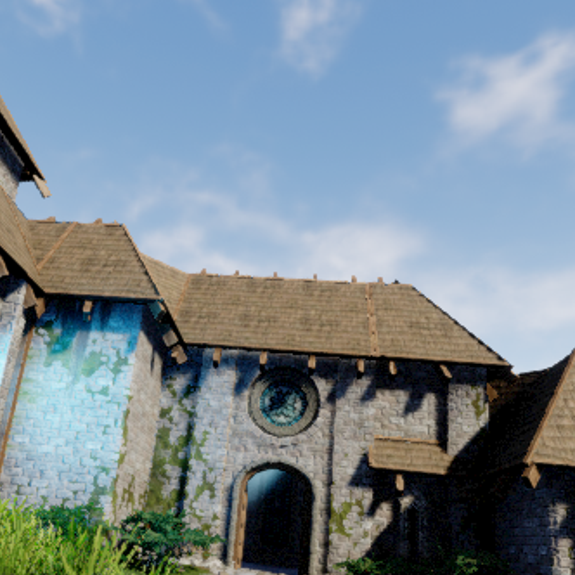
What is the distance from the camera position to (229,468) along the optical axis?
47.4 feet

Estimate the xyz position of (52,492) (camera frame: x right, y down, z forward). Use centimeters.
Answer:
(-526, 460, 1135)

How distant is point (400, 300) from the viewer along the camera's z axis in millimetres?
17910

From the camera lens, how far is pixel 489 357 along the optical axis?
1567 centimetres

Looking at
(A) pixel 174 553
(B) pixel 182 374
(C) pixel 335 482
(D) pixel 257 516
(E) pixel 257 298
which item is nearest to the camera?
(A) pixel 174 553

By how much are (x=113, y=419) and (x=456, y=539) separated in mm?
8930

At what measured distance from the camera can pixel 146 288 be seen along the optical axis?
43.5ft

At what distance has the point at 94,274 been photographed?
13.7 meters

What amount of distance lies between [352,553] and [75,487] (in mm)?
7060

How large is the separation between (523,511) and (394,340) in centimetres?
544

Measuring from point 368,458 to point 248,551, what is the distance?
23.3 feet

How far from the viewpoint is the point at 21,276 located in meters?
12.0

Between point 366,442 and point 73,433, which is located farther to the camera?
point 366,442

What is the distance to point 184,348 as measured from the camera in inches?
627

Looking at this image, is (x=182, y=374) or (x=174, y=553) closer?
(x=174, y=553)

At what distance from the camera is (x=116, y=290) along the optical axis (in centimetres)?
1319

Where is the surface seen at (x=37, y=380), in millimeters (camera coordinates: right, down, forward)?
(-6050, 2235, 12488)

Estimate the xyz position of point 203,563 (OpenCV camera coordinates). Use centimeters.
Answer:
(-214, 704, 1318)

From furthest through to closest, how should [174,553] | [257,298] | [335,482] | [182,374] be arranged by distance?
[257,298] > [182,374] > [335,482] > [174,553]

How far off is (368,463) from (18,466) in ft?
28.6

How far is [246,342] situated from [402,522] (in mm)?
6263

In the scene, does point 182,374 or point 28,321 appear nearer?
point 28,321

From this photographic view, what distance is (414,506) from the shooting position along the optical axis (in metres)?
14.1
